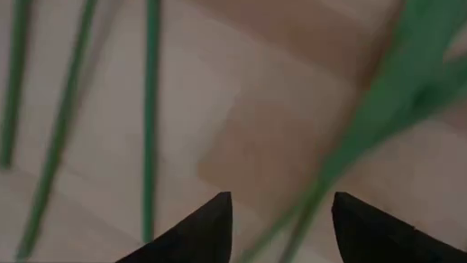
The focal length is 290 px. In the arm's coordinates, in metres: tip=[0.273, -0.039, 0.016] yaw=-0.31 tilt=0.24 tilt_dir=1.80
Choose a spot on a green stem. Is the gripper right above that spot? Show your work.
Green stem: at (68, 102)
Spot straight below the gripper: (288, 184)
Gap right in the image ≈ -0.109 m
Gap up in the image ≈ 0.038 m
Image right, in the arm's axes = (cos(yaw), sin(yaw)) = (cos(-0.31), sin(-0.31)) = (0.952, -0.305)
Image up, in the arm's axes = (-sin(yaw), cos(yaw)) = (0.305, 0.952)
Move = gap right × image right + gap up × image up = -0.109 × (0.952, -0.305) + 0.038 × (0.305, 0.952) = (-0.092, 0.069) m
New position = tip + move = (0.273, -0.039) + (-0.092, 0.069) = (0.181, 0.030) m
Distance to move = √((-0.092)² + 0.069²) = 0.115 m
Lined up (within 0.02 m)? 0.115 ≥ 0.02, so no
